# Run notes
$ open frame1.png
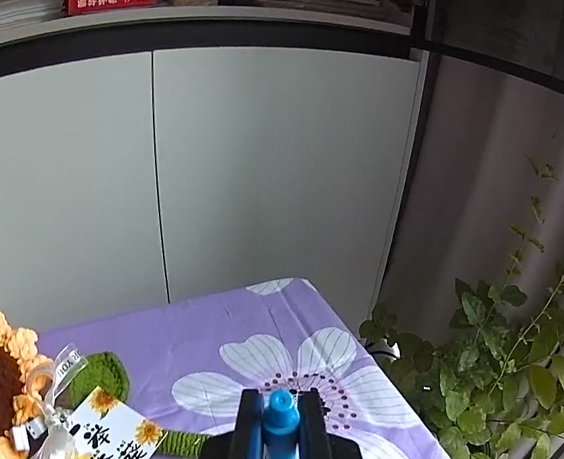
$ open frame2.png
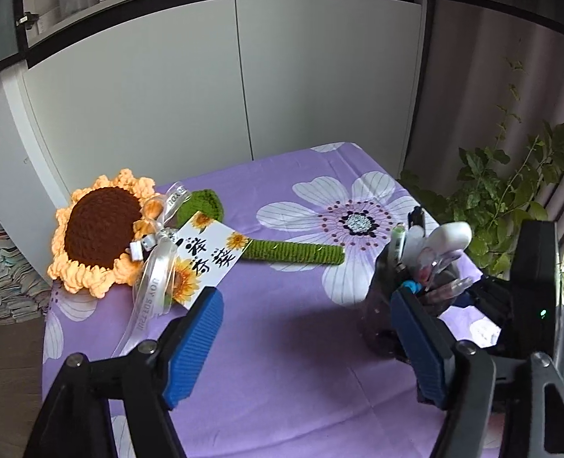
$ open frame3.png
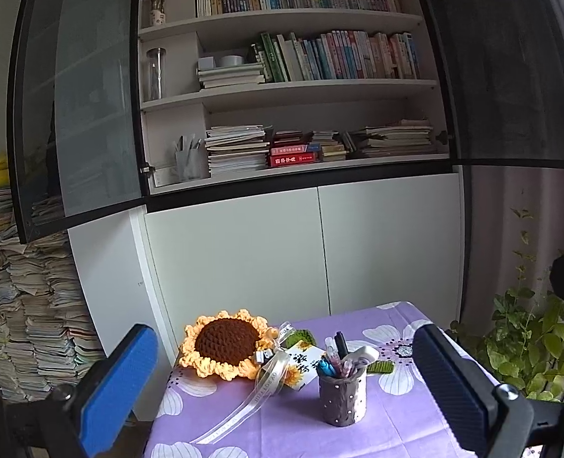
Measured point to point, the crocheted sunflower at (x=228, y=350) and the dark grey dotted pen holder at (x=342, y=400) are 0.249 meters apart.
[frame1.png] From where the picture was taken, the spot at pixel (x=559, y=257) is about 0.610 meters away.
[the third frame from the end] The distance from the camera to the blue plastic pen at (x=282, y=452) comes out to 0.104 meters.
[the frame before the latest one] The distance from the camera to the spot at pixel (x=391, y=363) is 0.229 meters.
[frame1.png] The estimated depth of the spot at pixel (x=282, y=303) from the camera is 0.544 meters.
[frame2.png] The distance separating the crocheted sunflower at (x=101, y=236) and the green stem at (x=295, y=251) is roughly 0.241 meters.
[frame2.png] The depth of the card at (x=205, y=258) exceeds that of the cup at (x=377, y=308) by 0.108 meters.
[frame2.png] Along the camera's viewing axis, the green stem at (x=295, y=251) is 0.314 meters out.
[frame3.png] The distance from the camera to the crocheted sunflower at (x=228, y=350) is 0.533 meters.
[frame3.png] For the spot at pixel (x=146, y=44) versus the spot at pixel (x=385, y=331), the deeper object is the spot at pixel (x=146, y=44).
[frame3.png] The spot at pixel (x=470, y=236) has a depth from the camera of 0.988 meters.
